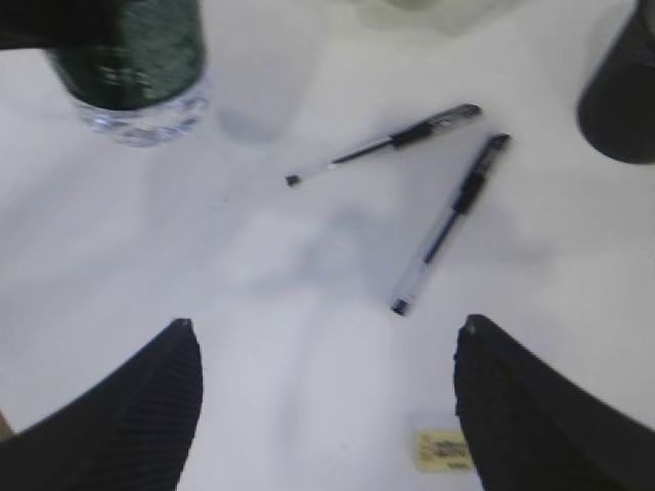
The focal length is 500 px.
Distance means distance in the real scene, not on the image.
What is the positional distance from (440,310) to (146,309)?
0.673 ft

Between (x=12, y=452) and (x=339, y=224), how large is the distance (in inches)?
11.81

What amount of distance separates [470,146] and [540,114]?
2.25 inches

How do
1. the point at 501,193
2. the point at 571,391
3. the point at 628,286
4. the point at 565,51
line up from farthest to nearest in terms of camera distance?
the point at 565,51
the point at 501,193
the point at 628,286
the point at 571,391

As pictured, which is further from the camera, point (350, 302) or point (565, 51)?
point (565, 51)

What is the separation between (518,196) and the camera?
35.0cm

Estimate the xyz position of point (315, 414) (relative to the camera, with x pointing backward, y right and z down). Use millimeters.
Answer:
(-318, -9, 119)

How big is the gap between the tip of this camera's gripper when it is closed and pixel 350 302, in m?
0.221

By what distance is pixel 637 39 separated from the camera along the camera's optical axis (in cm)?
27.6

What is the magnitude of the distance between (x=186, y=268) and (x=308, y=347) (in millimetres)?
108

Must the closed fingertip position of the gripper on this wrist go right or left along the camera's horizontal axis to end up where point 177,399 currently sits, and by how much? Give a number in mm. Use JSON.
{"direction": "left", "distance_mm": 30}

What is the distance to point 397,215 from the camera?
0.358m

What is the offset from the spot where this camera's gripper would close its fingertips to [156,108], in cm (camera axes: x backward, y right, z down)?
(-9.3, -7.3, -7.5)

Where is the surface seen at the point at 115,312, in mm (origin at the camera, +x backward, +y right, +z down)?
(-362, -154, 62)

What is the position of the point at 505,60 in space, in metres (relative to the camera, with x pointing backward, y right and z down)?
(-0.393, 0.136, -0.128)

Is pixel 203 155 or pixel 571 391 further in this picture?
pixel 203 155

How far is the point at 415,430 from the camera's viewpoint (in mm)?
306

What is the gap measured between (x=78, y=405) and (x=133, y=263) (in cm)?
31.1

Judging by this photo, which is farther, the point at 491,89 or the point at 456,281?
the point at 491,89

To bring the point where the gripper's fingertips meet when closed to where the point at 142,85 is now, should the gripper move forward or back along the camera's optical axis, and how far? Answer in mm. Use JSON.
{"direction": "forward", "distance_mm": 82}

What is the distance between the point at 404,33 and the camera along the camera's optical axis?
417 millimetres

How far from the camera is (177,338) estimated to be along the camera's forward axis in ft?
0.341

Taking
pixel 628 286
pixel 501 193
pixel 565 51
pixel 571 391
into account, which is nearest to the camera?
pixel 571 391

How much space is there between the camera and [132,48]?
189mm

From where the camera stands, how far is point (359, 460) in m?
0.305

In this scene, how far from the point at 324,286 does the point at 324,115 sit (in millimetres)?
140

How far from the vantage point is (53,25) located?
0.590 ft
